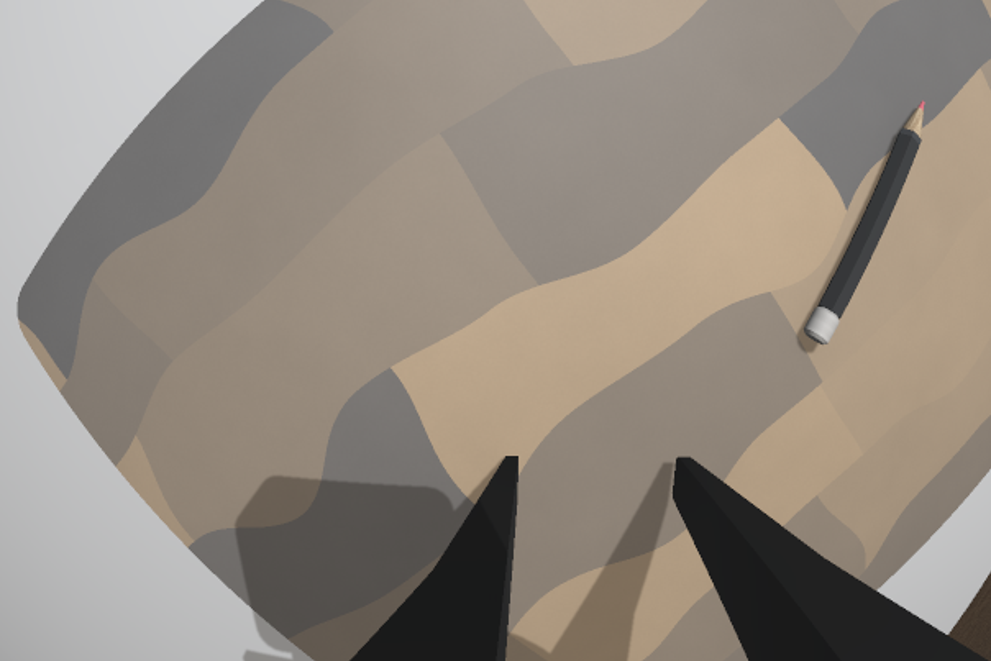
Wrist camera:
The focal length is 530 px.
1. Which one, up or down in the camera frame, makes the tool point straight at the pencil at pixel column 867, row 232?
Nudge it up.
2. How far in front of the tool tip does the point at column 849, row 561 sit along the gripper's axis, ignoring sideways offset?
Around 18 millimeters forward.
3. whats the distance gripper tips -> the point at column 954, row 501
Roughly 165 millimeters.
